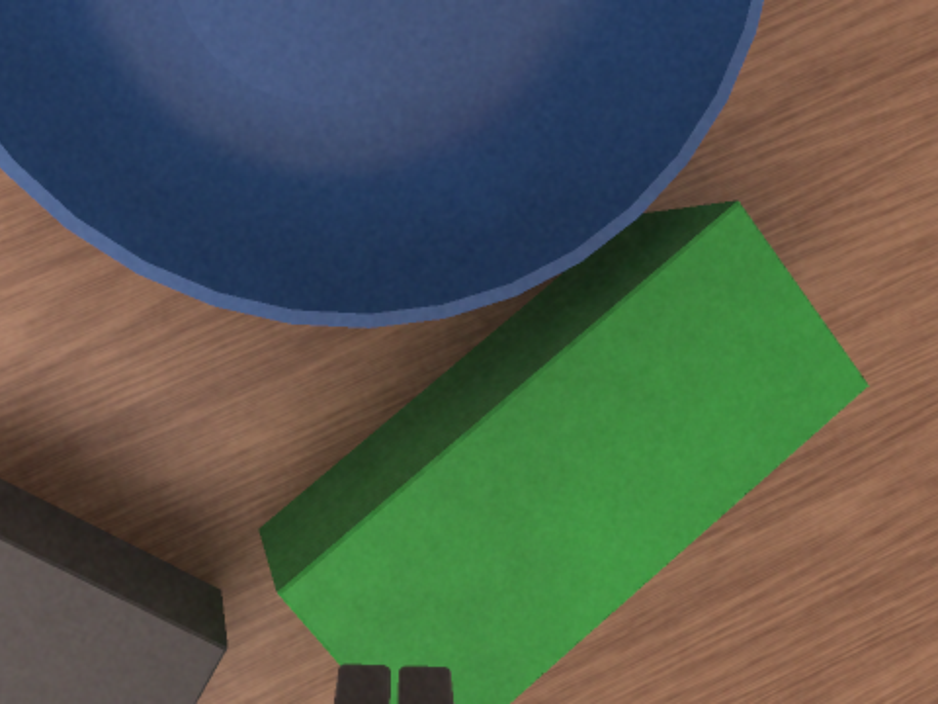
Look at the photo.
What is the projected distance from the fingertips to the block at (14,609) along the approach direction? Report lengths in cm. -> 7.5 cm
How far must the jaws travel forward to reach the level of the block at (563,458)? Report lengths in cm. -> 8.9 cm
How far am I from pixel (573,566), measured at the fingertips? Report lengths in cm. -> 9.7 cm
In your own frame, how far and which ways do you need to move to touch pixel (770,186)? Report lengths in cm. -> 10.7 cm to the right, then 6.8 cm up, then 17.1 cm forward
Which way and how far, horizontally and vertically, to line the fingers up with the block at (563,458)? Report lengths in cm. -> 3.7 cm to the right, then 0.9 cm up
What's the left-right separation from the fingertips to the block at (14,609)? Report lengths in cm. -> 8.3 cm to the left
